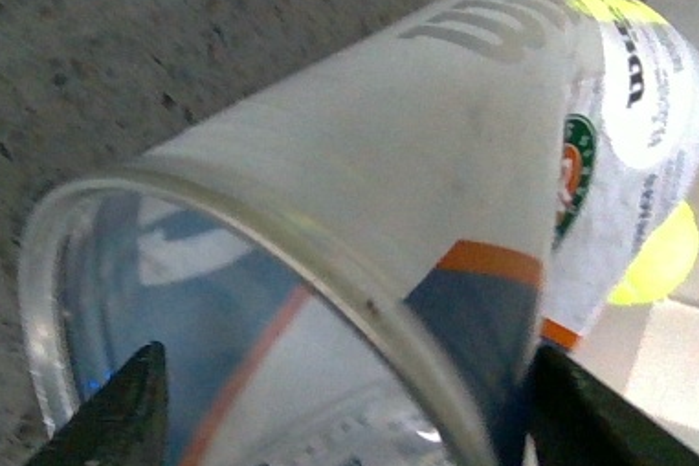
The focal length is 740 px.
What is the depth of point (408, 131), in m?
0.091
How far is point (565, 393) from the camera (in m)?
0.089
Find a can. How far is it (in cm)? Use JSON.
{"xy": [331, 252], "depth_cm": 7.1}
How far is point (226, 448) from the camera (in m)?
0.123
